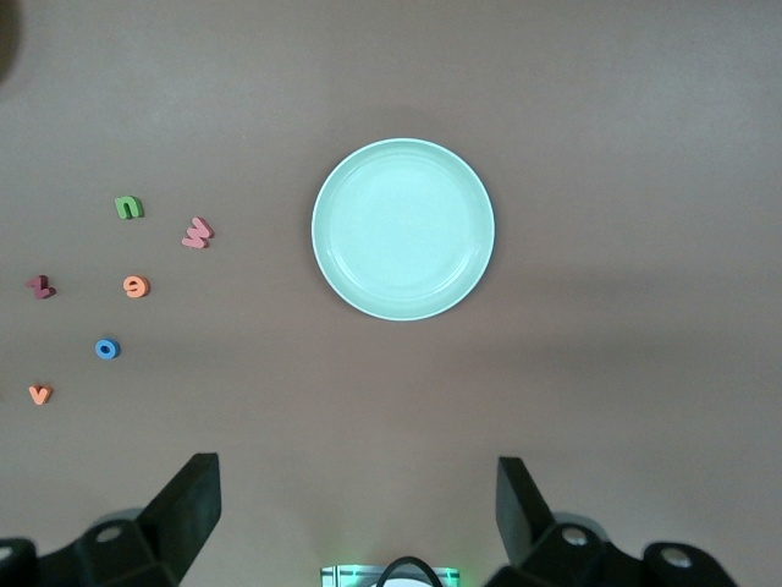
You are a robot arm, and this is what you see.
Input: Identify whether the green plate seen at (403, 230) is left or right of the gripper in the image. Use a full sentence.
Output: For alignment with the green plate seen at (403, 230), the direction of travel is right.
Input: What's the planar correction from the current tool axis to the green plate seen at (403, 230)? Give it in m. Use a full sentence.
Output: It's 0.025 m to the right and 0.089 m up in the gripper's frame.
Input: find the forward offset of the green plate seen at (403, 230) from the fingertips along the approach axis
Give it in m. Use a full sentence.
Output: Projected onto the approach axis, the distance from the fingertips to the green plate seen at (403, 230) comes to 0.384 m.
